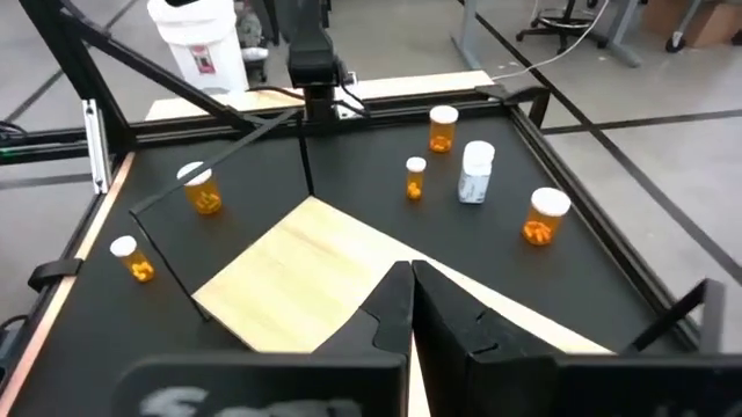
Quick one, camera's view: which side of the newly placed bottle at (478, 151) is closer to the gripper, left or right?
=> left
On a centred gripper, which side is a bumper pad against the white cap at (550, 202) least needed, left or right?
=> left
